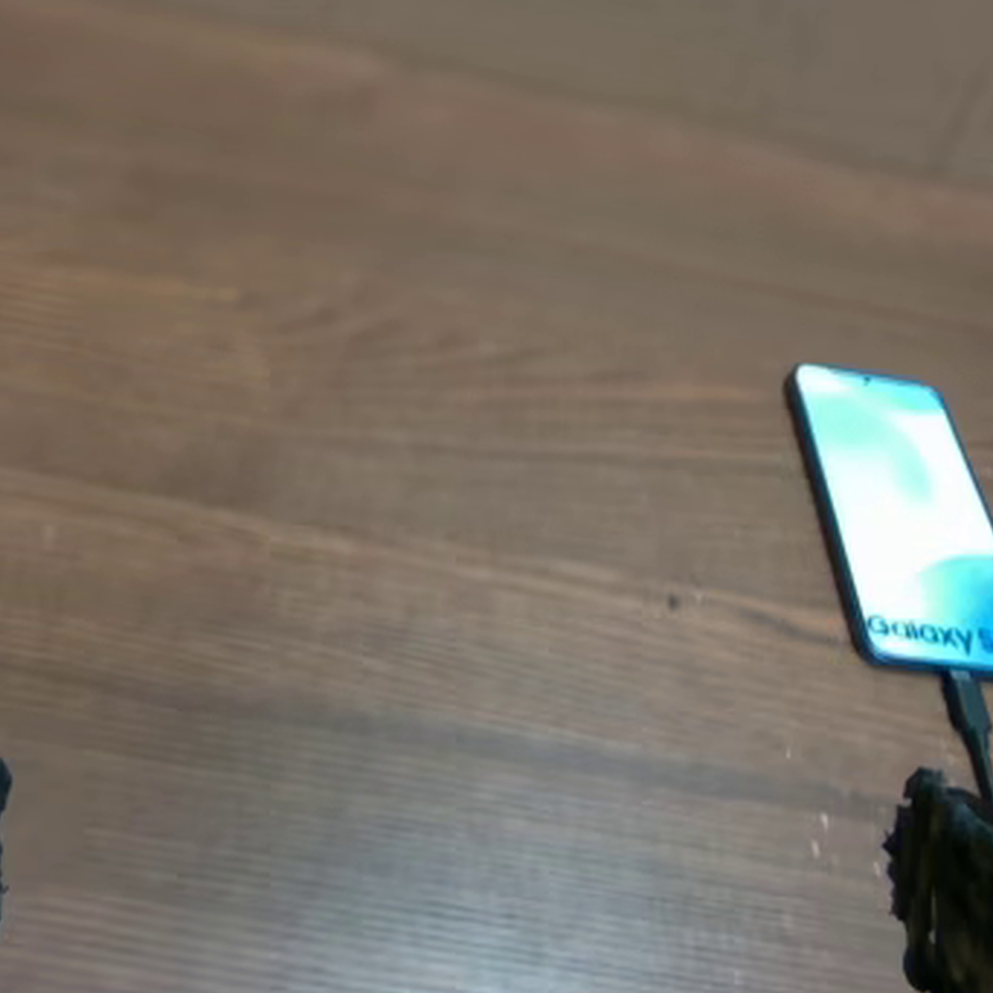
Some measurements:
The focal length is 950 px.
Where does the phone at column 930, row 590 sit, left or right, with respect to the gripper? Right.
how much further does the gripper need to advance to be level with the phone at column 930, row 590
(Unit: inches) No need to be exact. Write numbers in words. Nine inches.
